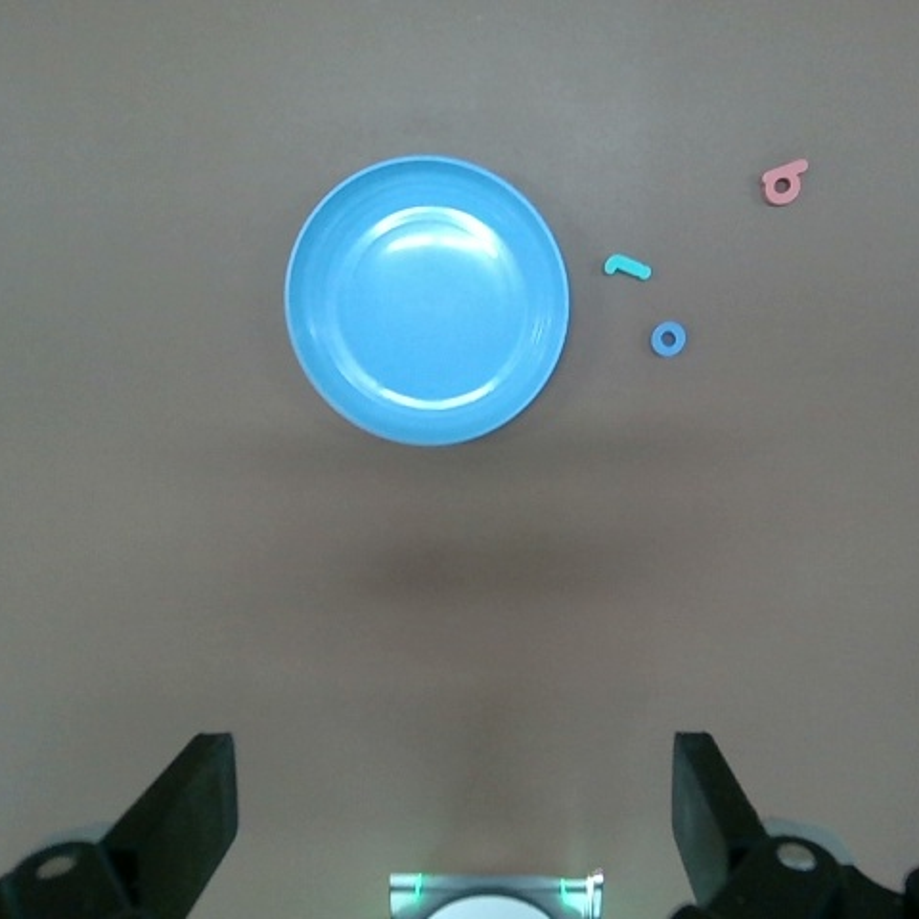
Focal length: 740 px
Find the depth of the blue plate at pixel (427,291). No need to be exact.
53 centimetres
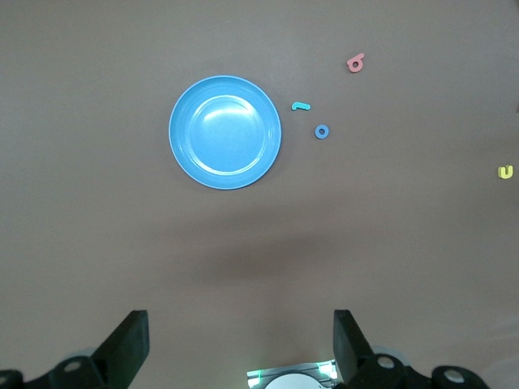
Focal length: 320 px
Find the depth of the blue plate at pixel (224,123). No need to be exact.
57 centimetres
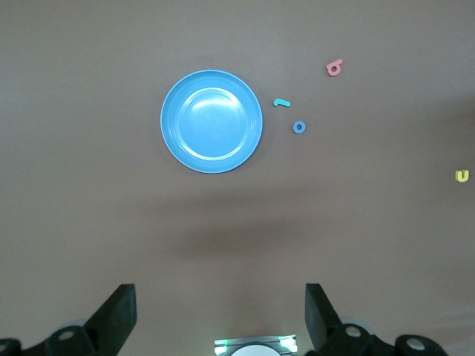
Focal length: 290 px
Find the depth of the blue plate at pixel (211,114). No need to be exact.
57 centimetres
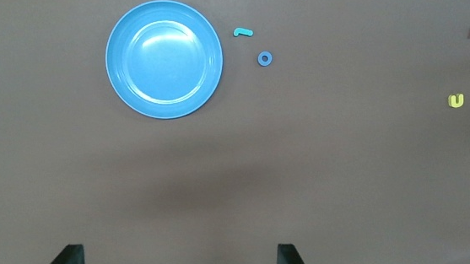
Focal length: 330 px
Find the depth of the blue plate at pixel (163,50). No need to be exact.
57 centimetres
